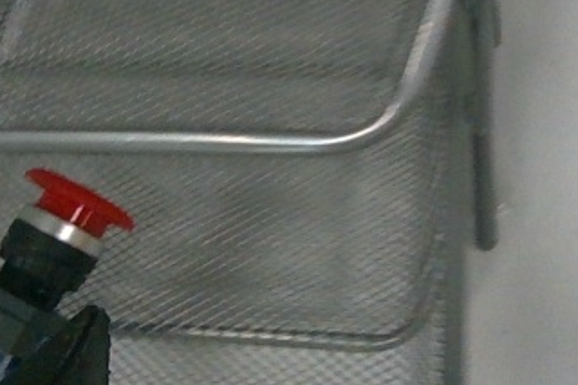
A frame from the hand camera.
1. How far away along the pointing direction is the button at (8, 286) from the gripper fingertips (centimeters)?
~11 centimeters.
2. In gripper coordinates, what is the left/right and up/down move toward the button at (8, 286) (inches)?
Left by 4 inches, then down by 4 inches.
